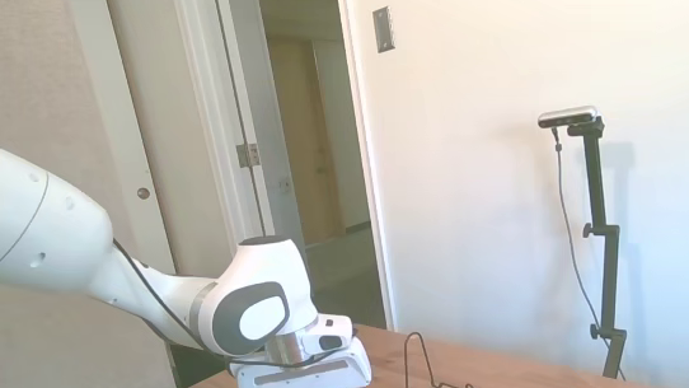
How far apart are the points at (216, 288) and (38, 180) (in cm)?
22.5
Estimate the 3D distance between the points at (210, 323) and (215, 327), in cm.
0.8
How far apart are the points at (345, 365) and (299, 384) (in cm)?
7.5
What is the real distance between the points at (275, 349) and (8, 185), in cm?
37.2
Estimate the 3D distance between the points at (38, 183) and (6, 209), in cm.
3.7
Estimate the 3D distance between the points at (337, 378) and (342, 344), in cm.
6.7
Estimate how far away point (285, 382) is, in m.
0.75
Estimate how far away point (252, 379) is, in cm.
74.2
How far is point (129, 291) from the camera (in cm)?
61.4
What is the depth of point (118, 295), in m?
0.60
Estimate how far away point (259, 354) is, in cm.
74.5
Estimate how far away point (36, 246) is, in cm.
43.0
